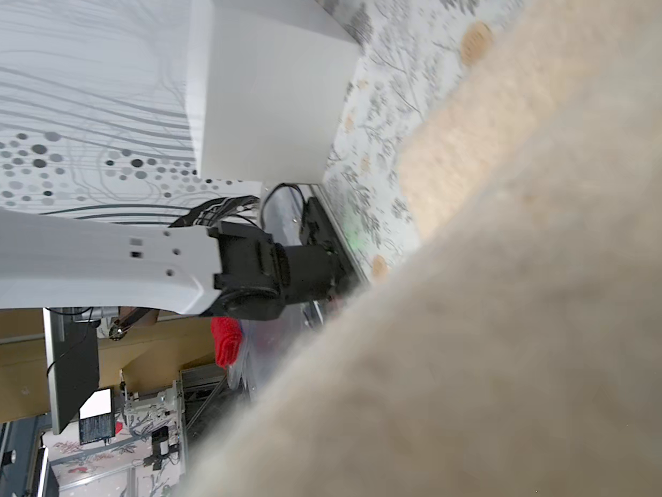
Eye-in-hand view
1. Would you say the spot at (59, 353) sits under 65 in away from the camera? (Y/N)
Y
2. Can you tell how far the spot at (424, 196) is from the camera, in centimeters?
Looking through the camera, the spot at (424, 196) is about 22.7 cm away.
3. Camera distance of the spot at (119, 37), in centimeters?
Relative to the camera, the spot at (119, 37) sits at a depth of 49.5 cm.
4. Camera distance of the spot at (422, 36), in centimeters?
The spot at (422, 36) appears at a camera distance of 28.1 cm.
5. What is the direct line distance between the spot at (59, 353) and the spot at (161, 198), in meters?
The vector from the spot at (59, 353) to the spot at (161, 198) has a length of 0.421 m.
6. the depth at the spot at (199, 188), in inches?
The depth of the spot at (199, 188) is 27.1 in.
